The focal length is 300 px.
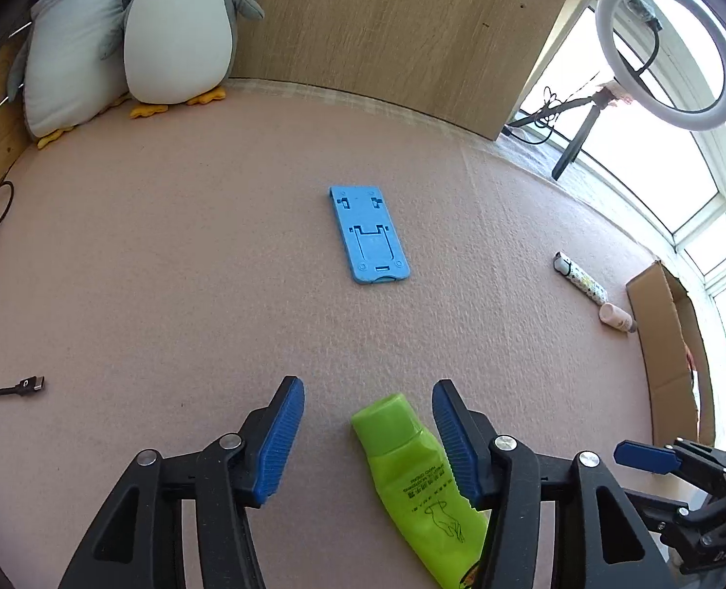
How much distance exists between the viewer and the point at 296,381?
0.373 ft

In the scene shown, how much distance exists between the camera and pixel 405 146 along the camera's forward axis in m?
0.272

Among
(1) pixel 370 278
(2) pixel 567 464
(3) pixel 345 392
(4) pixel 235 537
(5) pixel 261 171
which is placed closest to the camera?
(4) pixel 235 537

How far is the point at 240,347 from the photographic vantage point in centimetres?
14.1

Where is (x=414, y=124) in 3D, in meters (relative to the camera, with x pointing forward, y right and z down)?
(0.308, 0.059, -0.200)

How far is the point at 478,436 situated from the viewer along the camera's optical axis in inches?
3.08

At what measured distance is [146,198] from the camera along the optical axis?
0.166 m

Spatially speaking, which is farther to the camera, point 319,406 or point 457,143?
point 457,143

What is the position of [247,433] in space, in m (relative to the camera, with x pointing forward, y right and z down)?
(0.080, -0.036, 0.042)

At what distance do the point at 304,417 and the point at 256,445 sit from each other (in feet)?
0.202

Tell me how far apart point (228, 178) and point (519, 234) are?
25.5cm

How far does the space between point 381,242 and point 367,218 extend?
21 mm

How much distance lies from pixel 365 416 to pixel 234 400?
63 mm

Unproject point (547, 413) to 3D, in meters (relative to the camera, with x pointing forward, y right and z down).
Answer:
(0.168, 0.129, 0.082)

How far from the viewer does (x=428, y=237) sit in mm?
214

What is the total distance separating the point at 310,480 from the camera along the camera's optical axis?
0.119 m

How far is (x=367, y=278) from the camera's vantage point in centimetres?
17.6

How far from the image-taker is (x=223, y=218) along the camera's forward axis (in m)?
0.174

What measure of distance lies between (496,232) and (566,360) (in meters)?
0.125

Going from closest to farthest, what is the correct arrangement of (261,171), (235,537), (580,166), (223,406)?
(235,537) → (223,406) → (261,171) → (580,166)

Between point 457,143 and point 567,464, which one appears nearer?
point 567,464

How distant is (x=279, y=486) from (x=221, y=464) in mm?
66

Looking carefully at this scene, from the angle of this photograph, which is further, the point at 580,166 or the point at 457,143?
the point at 580,166
